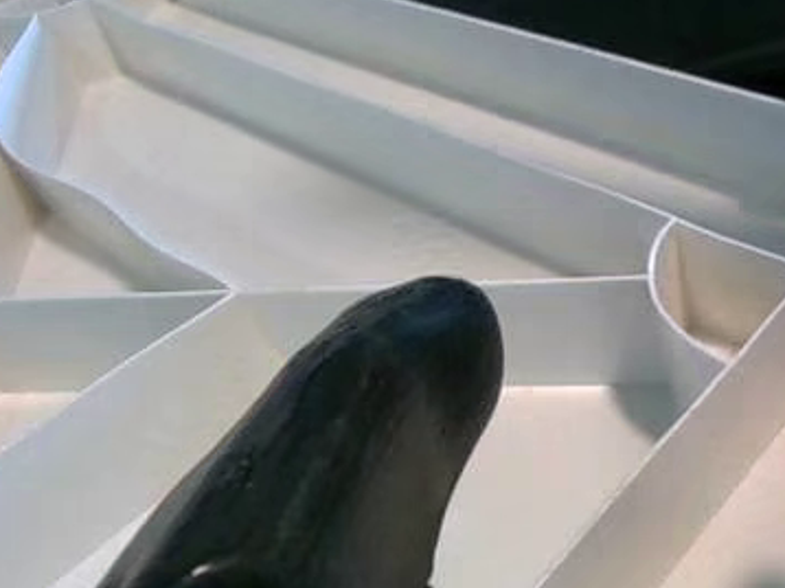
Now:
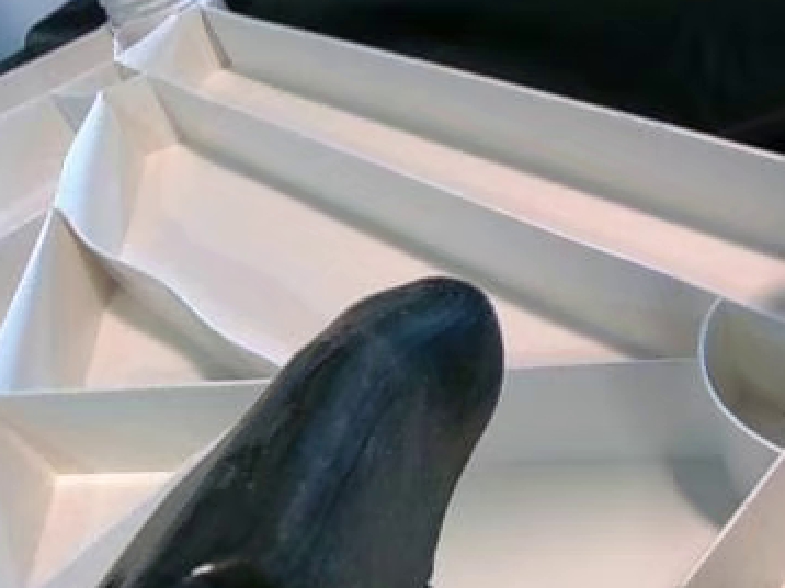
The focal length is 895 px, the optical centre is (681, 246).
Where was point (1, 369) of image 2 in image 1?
out of view
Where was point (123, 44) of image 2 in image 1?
out of view
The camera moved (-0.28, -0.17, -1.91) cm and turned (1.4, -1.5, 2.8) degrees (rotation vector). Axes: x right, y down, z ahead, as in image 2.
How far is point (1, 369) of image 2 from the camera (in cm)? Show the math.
Match in image 1: out of view, so can't triangulate
Depth ~ 21.3 cm
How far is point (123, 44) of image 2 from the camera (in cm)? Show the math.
Match in image 1: out of view, so can't triangulate
Depth ~ 40.4 cm
